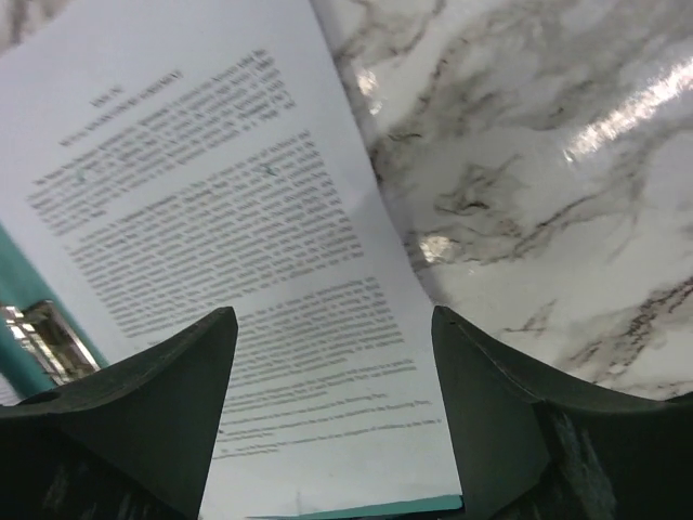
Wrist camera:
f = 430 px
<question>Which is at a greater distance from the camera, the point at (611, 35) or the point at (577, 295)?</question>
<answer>point at (577, 295)</answer>
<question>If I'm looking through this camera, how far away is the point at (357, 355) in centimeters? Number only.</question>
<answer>21.5</answer>
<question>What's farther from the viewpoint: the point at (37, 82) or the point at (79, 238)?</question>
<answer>point at (79, 238)</answer>
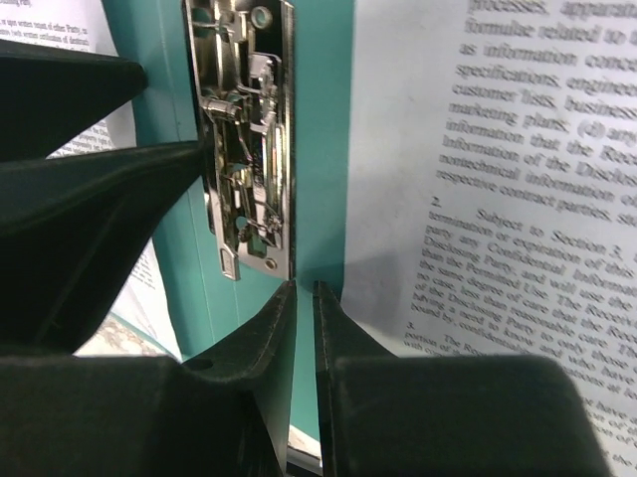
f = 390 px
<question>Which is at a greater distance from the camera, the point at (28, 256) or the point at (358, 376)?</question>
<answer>point at (28, 256)</answer>
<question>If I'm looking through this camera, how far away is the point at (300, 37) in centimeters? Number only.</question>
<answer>10.9</answer>
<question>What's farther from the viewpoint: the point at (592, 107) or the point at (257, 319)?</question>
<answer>point at (257, 319)</answer>
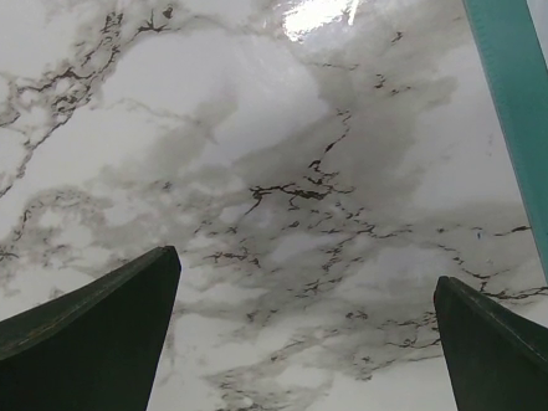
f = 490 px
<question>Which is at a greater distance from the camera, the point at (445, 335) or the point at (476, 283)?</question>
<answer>point at (476, 283)</answer>
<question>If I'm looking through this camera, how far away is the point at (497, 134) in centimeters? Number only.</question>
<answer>14.1</answer>
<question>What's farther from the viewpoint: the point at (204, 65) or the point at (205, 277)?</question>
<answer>point at (205, 277)</answer>
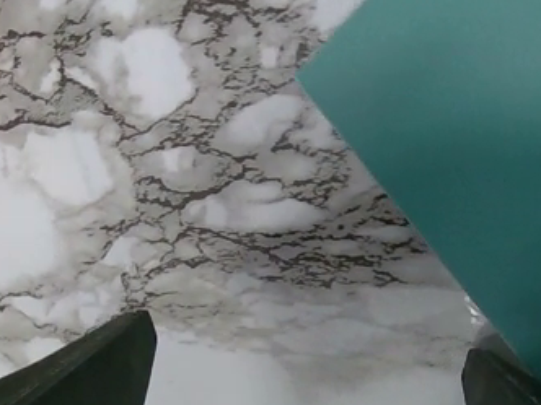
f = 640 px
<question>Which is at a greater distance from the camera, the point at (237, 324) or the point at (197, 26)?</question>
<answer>point at (237, 324)</answer>
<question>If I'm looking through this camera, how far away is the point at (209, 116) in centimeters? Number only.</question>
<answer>16.1</answer>
